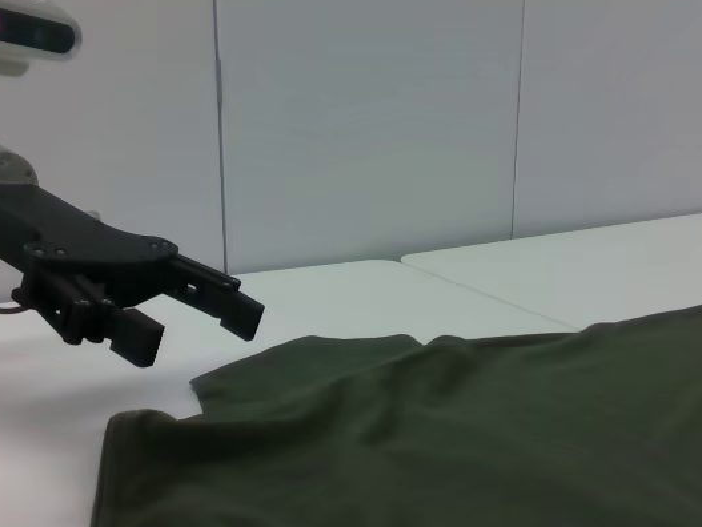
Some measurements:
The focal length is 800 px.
The shirt at [474, 442] and the surface at [441, 277] differ in depth, and the closer of them is the shirt at [474, 442].
The surface at [32, 282] has a depth from the camera of 43cm.
The depth of the surface at [352, 129] is 92cm.
